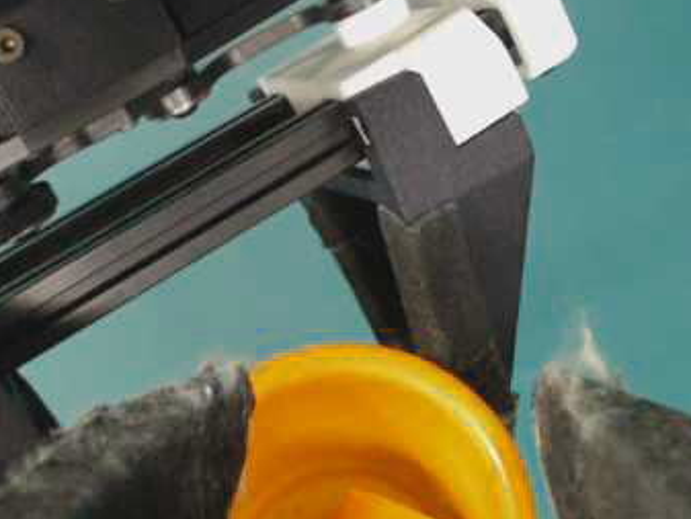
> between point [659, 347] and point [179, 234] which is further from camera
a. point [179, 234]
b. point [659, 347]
b
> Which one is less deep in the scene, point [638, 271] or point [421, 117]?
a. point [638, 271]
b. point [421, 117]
b
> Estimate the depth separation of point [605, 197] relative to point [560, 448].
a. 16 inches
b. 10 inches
b
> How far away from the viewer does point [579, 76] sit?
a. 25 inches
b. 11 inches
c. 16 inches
c
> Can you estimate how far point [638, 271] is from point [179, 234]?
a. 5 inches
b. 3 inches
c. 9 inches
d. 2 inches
c
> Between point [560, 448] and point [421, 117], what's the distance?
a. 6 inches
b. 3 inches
b
